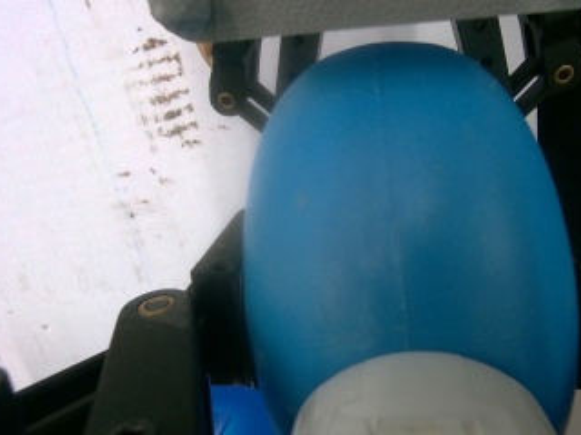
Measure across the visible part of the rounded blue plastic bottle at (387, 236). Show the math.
Real span: about 6.0 cm
Edge pixels: (245, 238), (565, 235)
Span in pixels = sqrt((565 - 245)^2 + (238 - 235)^2) = 320 px
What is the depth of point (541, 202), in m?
0.072
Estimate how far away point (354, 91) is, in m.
0.075
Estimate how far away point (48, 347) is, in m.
0.352
